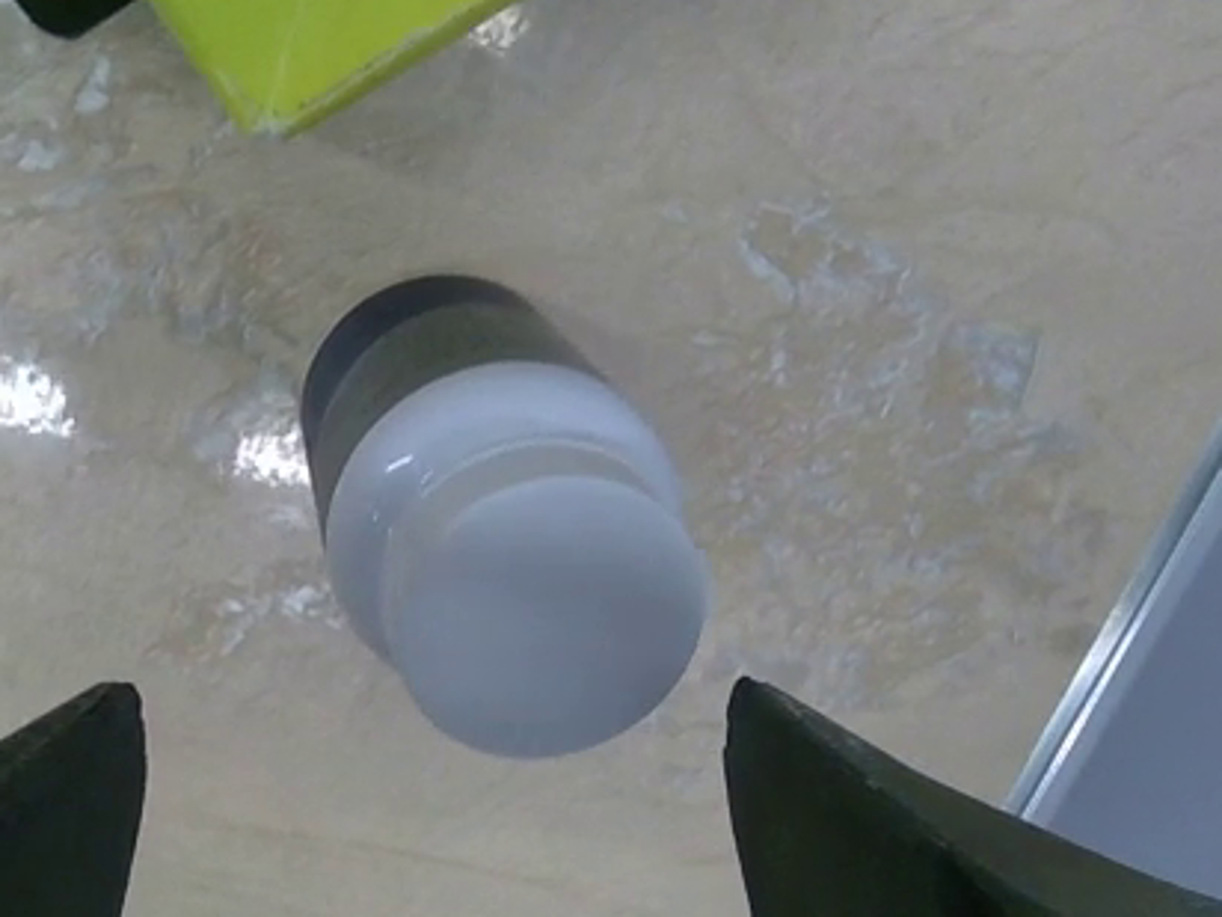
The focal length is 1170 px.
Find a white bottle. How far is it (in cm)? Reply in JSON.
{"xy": [517, 565], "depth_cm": 13.7}
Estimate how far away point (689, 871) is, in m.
0.28
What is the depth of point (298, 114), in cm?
14.4
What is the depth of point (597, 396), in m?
0.15
